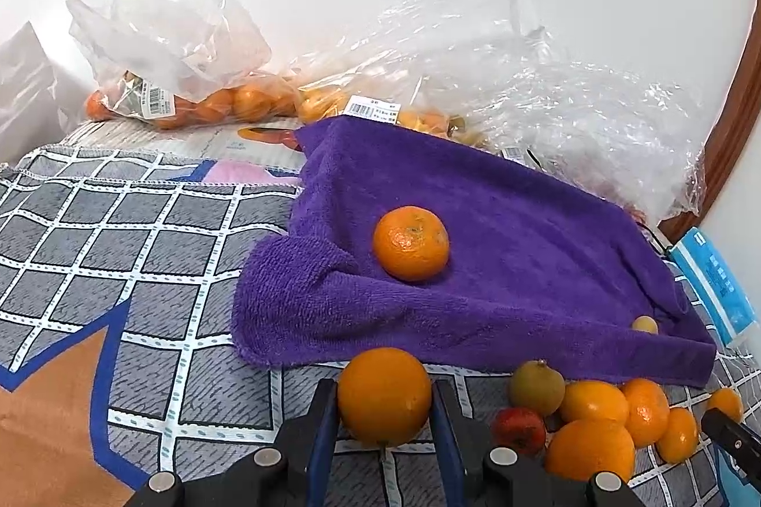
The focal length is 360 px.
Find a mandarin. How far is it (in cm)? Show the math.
Location: (411, 243)
Edge pixels: (396, 208), (425, 280)
Span in the image = sqrt((425 - 396)^2 + (280 - 208)^2) = 78 px
True span: about 4.1 cm
Depth = focal length * true span / span in the image = 360 * 4.1 / 78 = 18.9 cm
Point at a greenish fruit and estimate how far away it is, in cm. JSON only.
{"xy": [537, 388], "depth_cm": 14.6}
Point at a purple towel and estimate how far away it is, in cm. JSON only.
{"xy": [505, 257], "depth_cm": 24.3}
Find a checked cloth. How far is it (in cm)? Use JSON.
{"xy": [101, 245], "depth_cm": 15.3}
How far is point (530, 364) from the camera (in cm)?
15.5
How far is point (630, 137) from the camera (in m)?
0.287
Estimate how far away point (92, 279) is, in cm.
13.8
